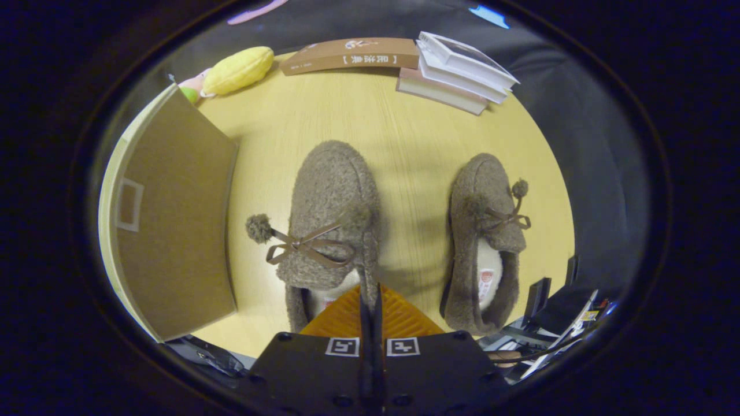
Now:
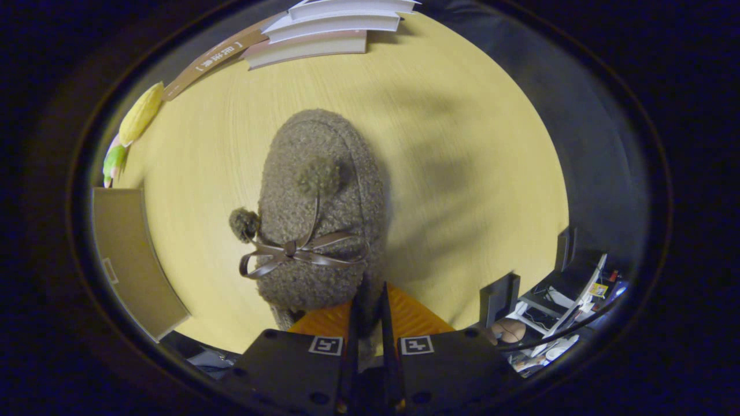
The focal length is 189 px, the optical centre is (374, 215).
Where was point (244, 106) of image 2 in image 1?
[407, 123]
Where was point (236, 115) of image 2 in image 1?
[401, 127]
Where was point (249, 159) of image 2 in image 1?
[421, 166]
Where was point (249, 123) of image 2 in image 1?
[416, 139]
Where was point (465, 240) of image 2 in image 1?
[532, 249]
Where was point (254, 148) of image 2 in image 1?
[425, 160]
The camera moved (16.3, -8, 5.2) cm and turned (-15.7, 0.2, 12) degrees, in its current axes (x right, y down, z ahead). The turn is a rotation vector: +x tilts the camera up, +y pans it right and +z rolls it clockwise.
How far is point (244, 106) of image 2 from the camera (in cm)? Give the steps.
Match in image 1: (407, 123)
Lens distortion: too large to triangulate
Depth by eye ≈ 14.7 cm
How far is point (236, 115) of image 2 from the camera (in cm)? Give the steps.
Match in image 1: (401, 127)
Lens distortion: too large to triangulate
Depth by eye ≈ 14.7 cm
